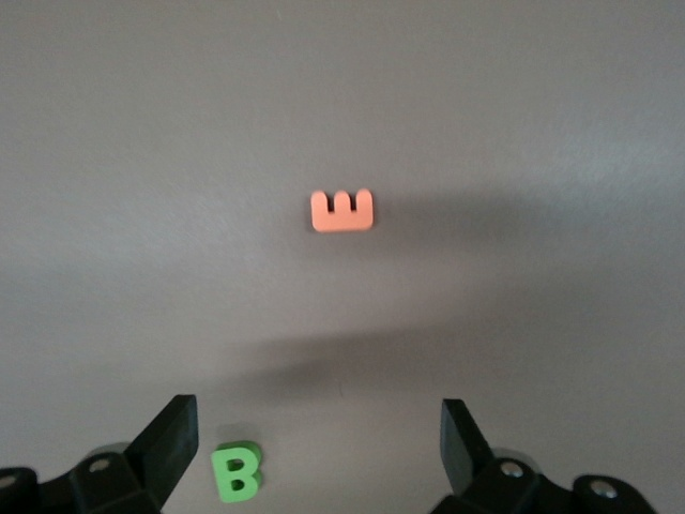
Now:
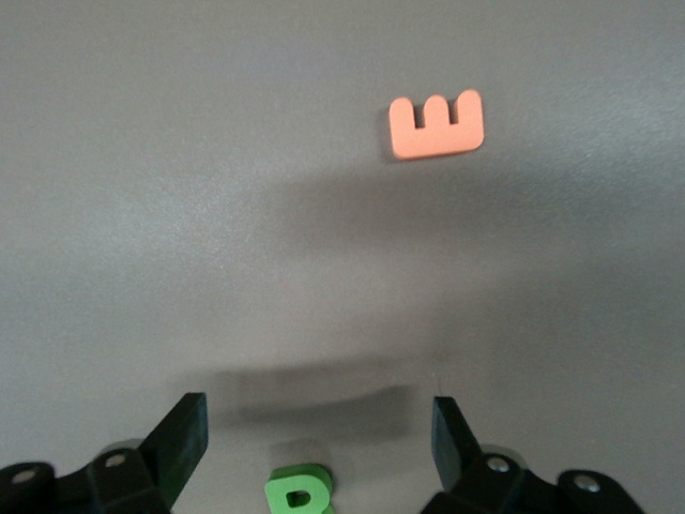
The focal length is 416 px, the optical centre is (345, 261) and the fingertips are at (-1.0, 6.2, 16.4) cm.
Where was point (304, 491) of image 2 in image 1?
[240, 460]
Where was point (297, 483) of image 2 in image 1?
[234, 453]
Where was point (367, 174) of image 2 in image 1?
[296, 239]
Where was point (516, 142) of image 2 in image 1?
[397, 225]
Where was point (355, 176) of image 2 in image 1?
[288, 240]
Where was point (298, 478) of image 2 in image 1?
[236, 449]
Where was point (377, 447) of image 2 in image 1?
[297, 428]
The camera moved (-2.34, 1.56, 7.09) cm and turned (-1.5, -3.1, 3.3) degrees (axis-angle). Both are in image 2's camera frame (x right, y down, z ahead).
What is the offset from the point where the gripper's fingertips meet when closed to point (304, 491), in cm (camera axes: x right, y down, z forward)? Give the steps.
Same point in image 1: (240, 460)
Lens distortion: small
Corrected for the turn = (240, 460) rotated by (1.5, 3.1, -3.3) degrees = (276, 450)
Disparity in y = 450 − 491 = -41 px
Pixels from centre = 450 − 261 = 189 px
Depth = (focal length × move down − pixels from centre × move ahead) ÷ disparity = (416 × 1.56 − 189 × 7.09) ÷ (-41) = (648.96 − 1340.01) ÷ (-41) = -691.05 ÷ (-41) = 16.9 cm
Right of the camera = (x − centre x) × depth ÷ focal length = (304 − 345) × 16.9 ÷ 416 = -1.7 cm
Down from the camera = (y − centre y) × depth ÷ focal length = (491 − 261) × 16.9 ÷ 416 = 9.3 cm
Offset = (right, down, depth) − fingertips = (-1.7, 9.3, 16.9) − (-1.0, 6.2, 16.4) = (-0.7, 3.1, 0.5) cm
Would closing now pinch that exact spot? no
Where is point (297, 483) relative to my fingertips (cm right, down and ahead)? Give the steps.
Same point in image 1: (234, 453)
Lens distortion: small
Corrected for the turn = (234, 453) rotated by (1.5, 3.1, -3.3) degrees = (270, 443)
Disparity in y = 443 − 483 = -40 px
Pixels from centre = 443 − 261 = 182 px
Depth = (focal length × move down − pixels from centre × move ahead) ÷ disparity = (416 × 1.56 − 182 × 7.09) ÷ (-40) = (648.96 − 1290.38) ÷ (-40) = -641.42 ÷ (-40) = 16.0 cm
Right of the camera = (x − centre x) × depth ÷ focal length = (297 − 345) × 16.0 ÷ 416 = -1.8 cm
Down from the camera = (y − centre y) × depth ÷ focal length = (483 − 261) × 16.0 ÷ 416 = 8.5 cm
Offset = (right, down, depth) − fingertips = (-1.8, 8.5, 16.0) − (-1.0, 6.2, 16.4) = (-0.8, 2.3, -0.4) cm
Would closing now pinch that exact spot? no
